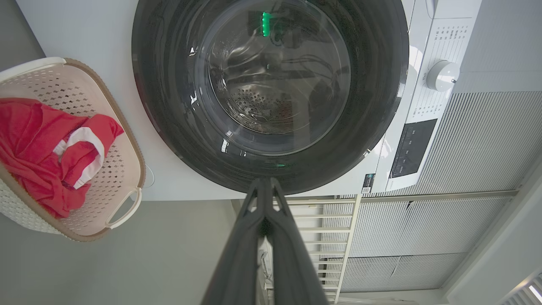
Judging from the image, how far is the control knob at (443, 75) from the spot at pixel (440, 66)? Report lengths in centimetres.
1.8 cm
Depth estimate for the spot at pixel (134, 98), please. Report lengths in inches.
17.1 in
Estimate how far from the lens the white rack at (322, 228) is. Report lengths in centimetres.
188.8 cm
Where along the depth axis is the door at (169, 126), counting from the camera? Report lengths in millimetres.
414 mm
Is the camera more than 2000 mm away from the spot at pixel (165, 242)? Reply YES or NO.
NO
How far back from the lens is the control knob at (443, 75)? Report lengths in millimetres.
368 mm
